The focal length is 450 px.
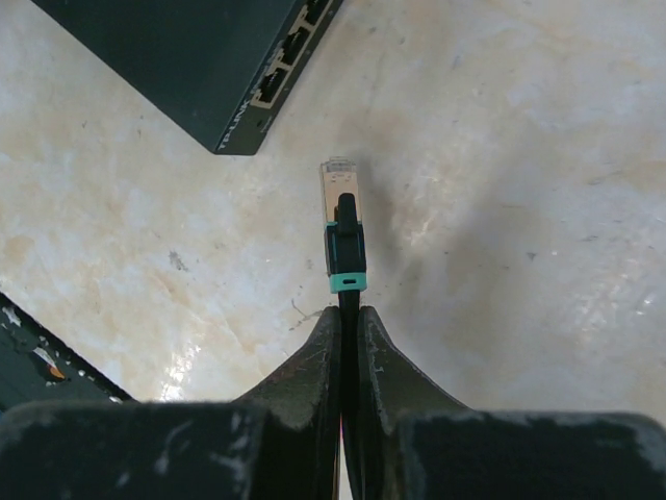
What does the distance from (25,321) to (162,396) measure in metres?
0.092

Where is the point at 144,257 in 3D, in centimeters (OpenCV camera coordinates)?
(-8.3, 0.4, 20.6)

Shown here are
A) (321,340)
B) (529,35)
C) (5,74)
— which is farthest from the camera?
(5,74)

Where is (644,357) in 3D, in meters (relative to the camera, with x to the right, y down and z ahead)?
(0.098, 0.034, 0.133)

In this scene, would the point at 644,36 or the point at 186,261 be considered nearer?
the point at 644,36

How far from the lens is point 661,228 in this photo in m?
0.126

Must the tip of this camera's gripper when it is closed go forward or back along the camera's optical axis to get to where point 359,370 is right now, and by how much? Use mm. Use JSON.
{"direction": "back", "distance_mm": 57}

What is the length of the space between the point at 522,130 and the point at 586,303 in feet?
0.192

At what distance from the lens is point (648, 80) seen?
121 mm

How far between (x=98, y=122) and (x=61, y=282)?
0.271 ft

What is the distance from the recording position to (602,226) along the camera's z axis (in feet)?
0.432

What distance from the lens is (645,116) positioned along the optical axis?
0.123 m

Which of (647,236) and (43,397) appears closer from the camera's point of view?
(647,236)

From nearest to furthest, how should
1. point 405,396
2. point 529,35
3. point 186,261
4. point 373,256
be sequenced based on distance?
point 405,396, point 529,35, point 373,256, point 186,261

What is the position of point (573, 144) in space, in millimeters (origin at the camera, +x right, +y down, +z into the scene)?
(73, -32, 131)

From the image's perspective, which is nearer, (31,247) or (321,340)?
(321,340)

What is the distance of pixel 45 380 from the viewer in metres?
0.246

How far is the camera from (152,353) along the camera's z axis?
21.5 centimetres

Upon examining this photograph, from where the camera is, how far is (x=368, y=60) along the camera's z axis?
15.1 cm

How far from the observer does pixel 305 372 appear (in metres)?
0.090

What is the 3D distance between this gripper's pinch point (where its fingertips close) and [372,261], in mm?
24

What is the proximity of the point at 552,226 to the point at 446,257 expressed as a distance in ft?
0.115

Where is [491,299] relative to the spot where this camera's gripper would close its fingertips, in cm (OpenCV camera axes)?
(4.7, -0.5, 0.0)

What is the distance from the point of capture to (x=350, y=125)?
15.8 cm

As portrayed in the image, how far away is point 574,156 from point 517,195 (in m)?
0.020

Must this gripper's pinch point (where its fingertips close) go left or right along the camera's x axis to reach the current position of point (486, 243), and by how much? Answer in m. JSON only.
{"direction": "right", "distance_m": 0.044}

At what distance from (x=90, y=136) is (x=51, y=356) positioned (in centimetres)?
11.7
